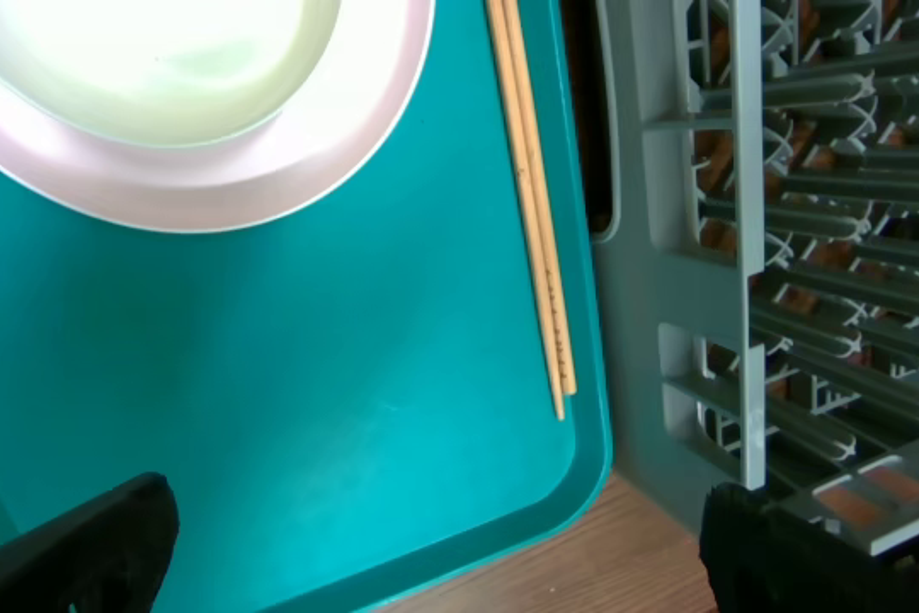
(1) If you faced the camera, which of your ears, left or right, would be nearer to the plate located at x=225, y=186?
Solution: right
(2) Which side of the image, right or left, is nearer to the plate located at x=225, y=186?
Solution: left
